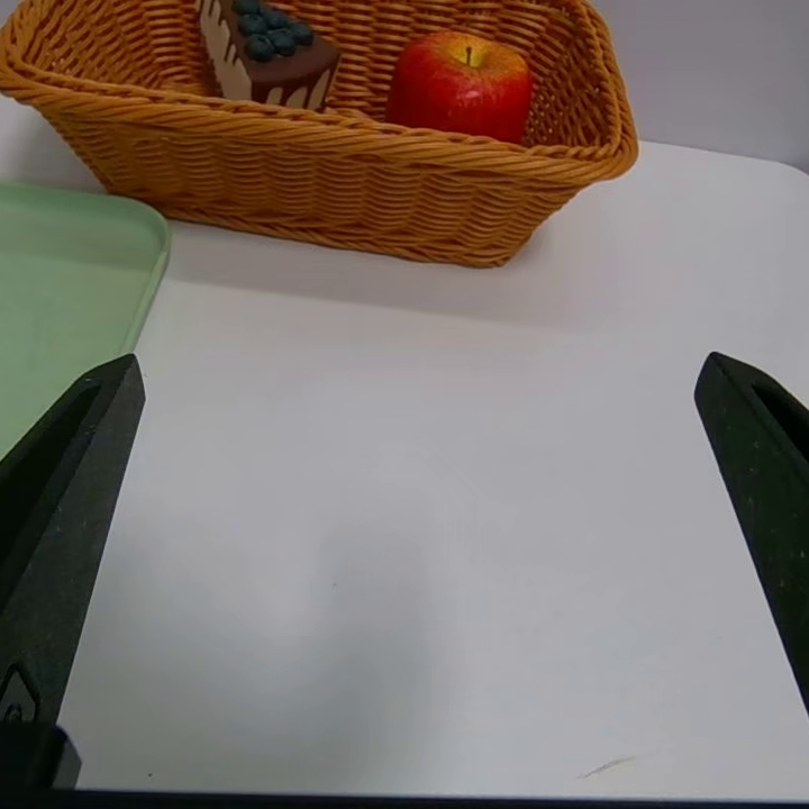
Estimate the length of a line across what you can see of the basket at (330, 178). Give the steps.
True size ≈ 26.7 cm
Edge pixels: (58, 133), (634, 133)
Apparent size = 634 − 58 = 576 px
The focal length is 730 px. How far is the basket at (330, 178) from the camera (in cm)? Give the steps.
Distance from the camera = focal length × true size / apparent size = 730 × 26.7 / 576 = 33.8 cm
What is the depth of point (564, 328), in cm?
38.0
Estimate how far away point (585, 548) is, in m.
0.29
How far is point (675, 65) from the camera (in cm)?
47.2
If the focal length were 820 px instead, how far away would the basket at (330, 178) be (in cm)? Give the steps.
Distance from the camera = focal length × true size / apparent size = 820 × 26.7 / 576 = 38.0 cm
